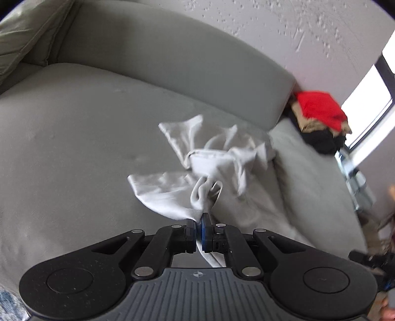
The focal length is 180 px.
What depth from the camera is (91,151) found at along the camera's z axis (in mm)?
255

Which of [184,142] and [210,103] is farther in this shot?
[210,103]

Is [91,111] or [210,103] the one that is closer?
[91,111]

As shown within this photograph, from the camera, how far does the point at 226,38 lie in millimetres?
471

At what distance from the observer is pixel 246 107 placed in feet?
1.918

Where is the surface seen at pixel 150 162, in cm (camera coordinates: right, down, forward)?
(-8.2, -2.3, 30.0)

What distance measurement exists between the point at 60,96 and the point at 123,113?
0.562ft

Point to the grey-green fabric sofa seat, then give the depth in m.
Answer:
[74, 138], 0.253 m

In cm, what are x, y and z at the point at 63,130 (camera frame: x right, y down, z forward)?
(-24.1, -8.0, 25.1)

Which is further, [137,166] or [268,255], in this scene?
[137,166]

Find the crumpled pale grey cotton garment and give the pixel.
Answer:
(198, 170)

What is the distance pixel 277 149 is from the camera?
54.9 cm

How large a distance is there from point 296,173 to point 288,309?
19.47 inches

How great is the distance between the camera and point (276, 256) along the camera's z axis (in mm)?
69

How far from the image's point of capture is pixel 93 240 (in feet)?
0.558

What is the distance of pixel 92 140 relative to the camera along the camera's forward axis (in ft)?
0.883

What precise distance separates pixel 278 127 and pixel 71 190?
645 millimetres

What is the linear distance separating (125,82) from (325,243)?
65.1 cm

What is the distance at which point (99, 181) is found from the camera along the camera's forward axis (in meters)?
0.229
